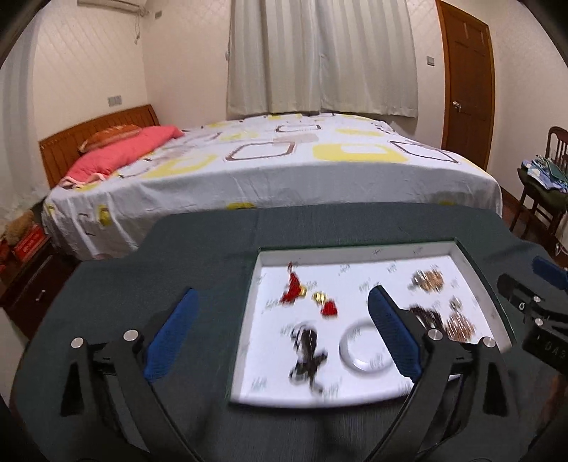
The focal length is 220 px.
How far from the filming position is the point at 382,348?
0.20m

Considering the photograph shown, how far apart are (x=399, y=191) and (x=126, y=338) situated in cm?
57.7

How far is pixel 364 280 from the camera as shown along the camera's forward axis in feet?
0.94

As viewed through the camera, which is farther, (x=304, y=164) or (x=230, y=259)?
(x=304, y=164)

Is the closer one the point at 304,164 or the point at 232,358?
the point at 232,358

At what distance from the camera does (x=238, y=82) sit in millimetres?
1519

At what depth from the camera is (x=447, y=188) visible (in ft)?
1.56

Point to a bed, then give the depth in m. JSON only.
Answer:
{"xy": [284, 160], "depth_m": 0.552}

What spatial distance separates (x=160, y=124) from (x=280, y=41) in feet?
4.60

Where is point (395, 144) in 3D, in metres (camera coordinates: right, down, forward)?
(0.398, -0.305, 0.673)

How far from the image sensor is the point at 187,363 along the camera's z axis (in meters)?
0.20

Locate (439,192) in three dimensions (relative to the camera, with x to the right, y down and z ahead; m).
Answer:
(0.422, -0.102, 0.483)

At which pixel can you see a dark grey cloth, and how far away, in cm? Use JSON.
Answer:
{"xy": [160, 256], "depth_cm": 36.7}

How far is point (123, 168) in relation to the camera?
846mm

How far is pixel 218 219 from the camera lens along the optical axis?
1.619 feet

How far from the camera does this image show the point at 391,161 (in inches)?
19.13

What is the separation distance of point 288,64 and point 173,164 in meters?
1.37

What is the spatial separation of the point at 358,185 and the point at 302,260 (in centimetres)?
28.5

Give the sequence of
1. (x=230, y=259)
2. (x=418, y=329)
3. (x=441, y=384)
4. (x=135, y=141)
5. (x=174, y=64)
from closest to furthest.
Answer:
(x=441, y=384) < (x=418, y=329) < (x=230, y=259) < (x=135, y=141) < (x=174, y=64)

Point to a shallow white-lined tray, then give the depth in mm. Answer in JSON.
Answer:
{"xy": [355, 254], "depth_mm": 310}

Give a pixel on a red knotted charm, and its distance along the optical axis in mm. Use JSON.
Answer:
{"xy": [292, 292], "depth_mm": 282}

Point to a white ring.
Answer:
(364,352)
